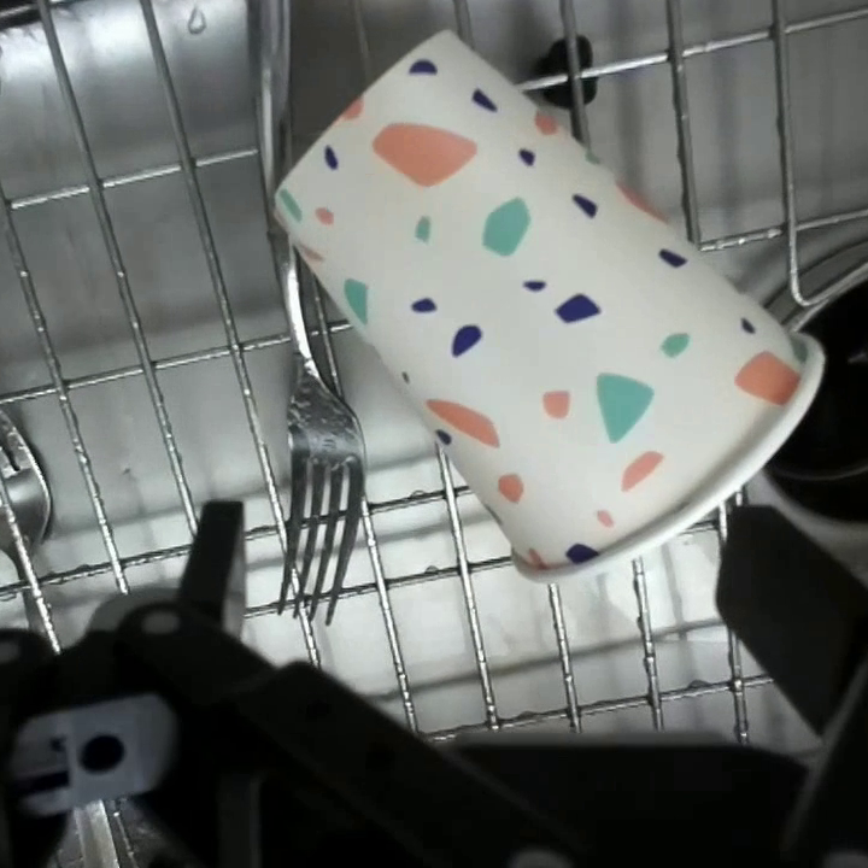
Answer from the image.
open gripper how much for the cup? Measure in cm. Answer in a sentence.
The real-world width of the cup is close to 6.6 cm.
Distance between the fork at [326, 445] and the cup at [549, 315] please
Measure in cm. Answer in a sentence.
The Euclidean distance from the fork to the cup measures 10.3 cm.
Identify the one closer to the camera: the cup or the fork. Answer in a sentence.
The cup and the fork differ in depth, and the closer of them is the cup.
